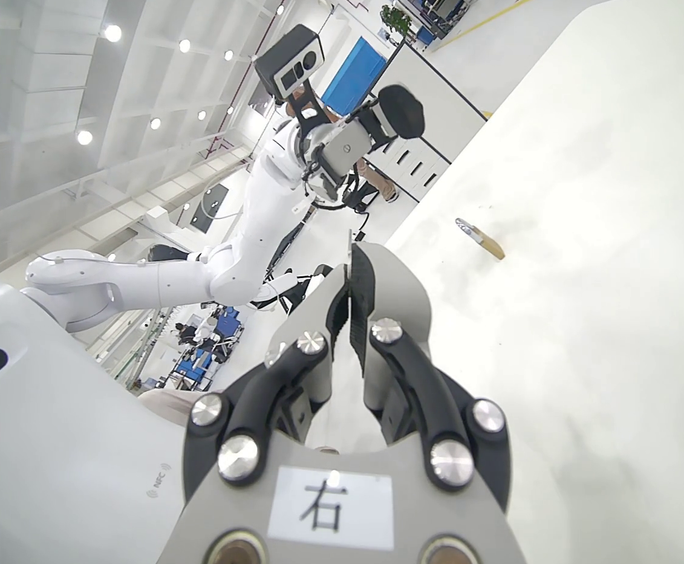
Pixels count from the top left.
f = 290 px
Input: What's the camera's distance to the spot at (x=159, y=357), in m? No need to be exact.
Output: 4.9 m
Input: What's the camera's distance to the spot at (x=461, y=364), in m? No need to be exact.
Output: 0.3 m
Input: What's the camera's distance to the spot at (x=48, y=101), in m? No need to be exact.
Output: 2.6 m
Input: What's the camera's distance to the spot at (x=432, y=97), in m? No need to be exact.
Output: 1.8 m
Input: What's the camera's distance to the spot at (x=500, y=85), in m? No need to be exact.
Output: 2.3 m
Input: What's the camera's distance to the spot at (x=141, y=83), in m? No need to be exact.
Output: 3.6 m
Input: Not the pixel distance, the real one: how far is the spot at (x=141, y=83) from the spot at (x=432, y=97), in m? No need to be exact.
Output: 4.2 m
Input: More than 0.3 m between the camera and the spot at (x=599, y=542)?
Output: no
